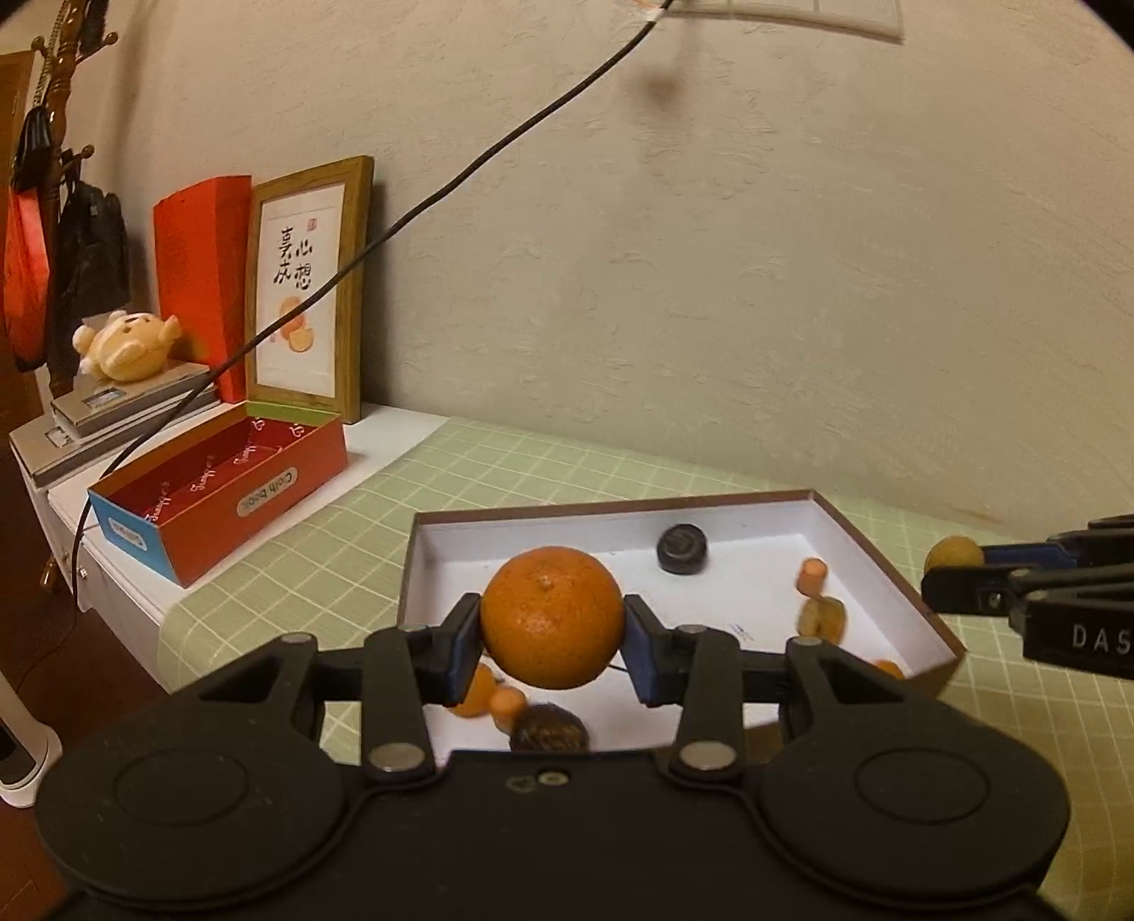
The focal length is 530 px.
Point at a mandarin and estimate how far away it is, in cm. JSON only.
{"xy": [551, 618], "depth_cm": 12.5}
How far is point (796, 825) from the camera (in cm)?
4.5
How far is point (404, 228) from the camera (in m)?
0.595
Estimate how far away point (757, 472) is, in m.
0.543
